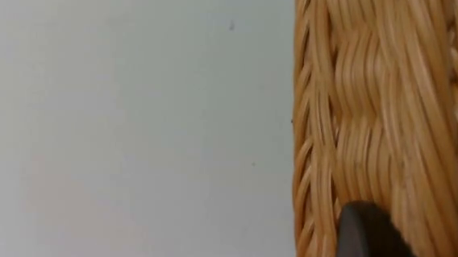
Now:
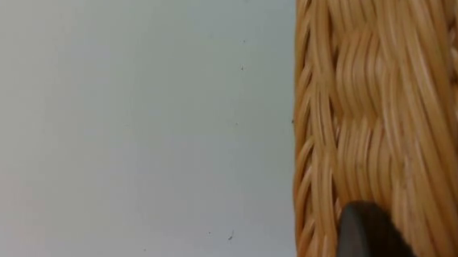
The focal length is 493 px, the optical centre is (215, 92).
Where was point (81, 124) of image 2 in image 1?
[60, 234]
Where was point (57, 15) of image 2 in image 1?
[44, 106]
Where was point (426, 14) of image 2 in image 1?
moved
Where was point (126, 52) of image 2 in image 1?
[120, 148]
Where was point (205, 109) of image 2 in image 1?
[207, 214]
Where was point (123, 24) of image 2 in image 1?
[120, 115]
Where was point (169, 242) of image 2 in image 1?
out of view
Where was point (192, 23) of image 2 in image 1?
[199, 114]
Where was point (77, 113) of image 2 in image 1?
[57, 221]
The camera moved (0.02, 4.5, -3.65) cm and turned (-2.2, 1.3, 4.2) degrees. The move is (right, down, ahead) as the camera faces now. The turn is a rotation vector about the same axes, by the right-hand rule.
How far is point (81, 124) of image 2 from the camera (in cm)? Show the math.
In image 1: (60, 234)
Lens distortion: small
Without the rotation = (60, 234) rotated by (2.2, -1.3, -4.2) degrees = (59, 226)
Shift in y = 226 - 124 = 102 px
Pixels from centre = 226 - 92 = 134 px
Depth = (focal length * move down - pixels from centre * move ahead) / shift = (493 * 4.5 - 134 * (-3.65)) / 102 = (2218.5 - (-489.1)) / 102 = 2707.6 / 102 = 26.5 cm
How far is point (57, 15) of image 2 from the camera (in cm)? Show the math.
In image 1: (44, 106)
Lens distortion: small
Without the rotation = (44, 106) rotated by (2.2, -1.3, -4.2) degrees = (32, 100)
Shift in y = 100 - 15 = 85 px
Pixels from centre = 100 - 92 = 8 px
Depth = (focal length * move down - pixels from centre * move ahead) / shift = (493 * 4.5 - 8 * (-3.65)) / 85 = (2218.5 - (-29.2)) / 85 = 2247.7 / 85 = 26.4 cm
